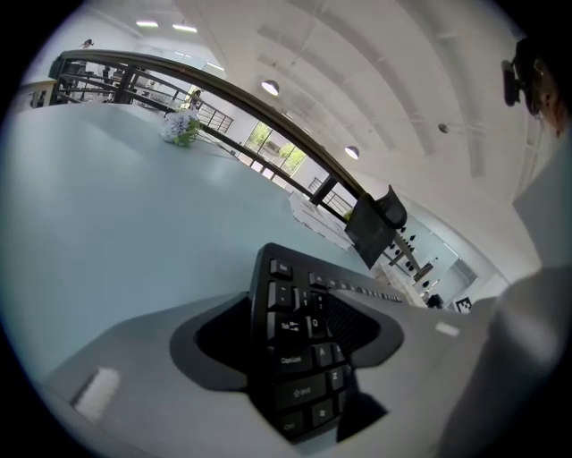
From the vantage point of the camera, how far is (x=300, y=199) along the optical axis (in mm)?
431

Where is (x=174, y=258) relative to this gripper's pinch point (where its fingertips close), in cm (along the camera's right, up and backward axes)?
(-10.6, 2.6, 1.5)

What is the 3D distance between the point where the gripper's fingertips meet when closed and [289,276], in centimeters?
1.4

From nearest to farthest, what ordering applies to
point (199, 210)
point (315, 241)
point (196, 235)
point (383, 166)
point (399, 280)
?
1. point (196, 235)
2. point (199, 210)
3. point (315, 241)
4. point (399, 280)
5. point (383, 166)

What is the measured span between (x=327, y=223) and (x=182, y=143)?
0.472 meters

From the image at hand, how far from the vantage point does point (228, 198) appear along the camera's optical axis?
0.230 m

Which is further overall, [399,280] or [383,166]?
[383,166]

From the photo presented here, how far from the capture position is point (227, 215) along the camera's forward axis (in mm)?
192

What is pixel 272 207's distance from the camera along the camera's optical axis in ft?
1.087

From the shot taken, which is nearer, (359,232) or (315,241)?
(315,241)

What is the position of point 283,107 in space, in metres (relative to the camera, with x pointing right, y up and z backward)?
(-0.163, 4.655, -4.243)

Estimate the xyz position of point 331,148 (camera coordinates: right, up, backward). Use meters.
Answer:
(1.903, 3.483, -5.297)

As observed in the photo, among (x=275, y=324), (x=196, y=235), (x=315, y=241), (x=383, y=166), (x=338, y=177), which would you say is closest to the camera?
(x=275, y=324)

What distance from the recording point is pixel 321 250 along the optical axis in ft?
1.037

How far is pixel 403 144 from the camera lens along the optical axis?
8.744ft

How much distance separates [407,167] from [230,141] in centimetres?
449.5

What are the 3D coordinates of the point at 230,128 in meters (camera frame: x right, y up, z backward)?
(-2.484, 4.244, -4.772)

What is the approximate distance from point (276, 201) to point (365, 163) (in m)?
5.404

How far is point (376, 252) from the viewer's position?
840mm

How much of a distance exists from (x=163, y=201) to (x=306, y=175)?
257.39 inches

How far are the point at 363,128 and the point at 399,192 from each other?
224.2 centimetres

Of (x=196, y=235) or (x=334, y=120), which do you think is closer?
(x=196, y=235)

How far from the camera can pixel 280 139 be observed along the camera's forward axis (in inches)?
207.76

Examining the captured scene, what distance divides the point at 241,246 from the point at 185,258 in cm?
7.0

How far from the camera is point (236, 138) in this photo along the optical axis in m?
5.056

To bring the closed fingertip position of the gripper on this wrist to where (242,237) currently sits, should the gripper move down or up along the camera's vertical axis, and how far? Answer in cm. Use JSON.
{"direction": "up", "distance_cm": 3.9}

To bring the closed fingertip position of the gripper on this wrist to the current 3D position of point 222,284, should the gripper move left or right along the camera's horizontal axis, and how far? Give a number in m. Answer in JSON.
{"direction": "left", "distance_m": 0.067}
